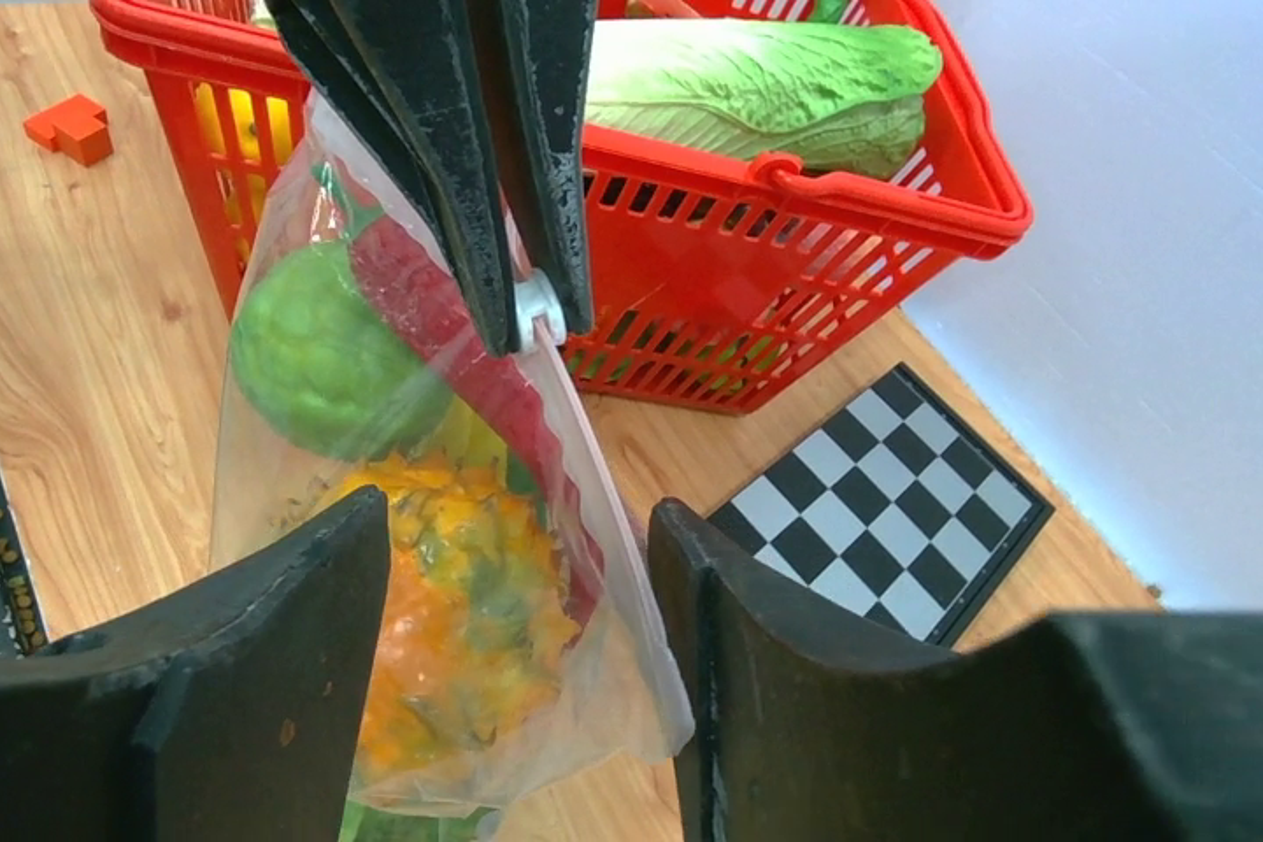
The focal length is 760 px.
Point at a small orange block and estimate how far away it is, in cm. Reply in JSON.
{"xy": [65, 127], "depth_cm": 52.9}
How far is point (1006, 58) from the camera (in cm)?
58.7
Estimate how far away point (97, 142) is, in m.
0.538
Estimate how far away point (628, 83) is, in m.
0.372
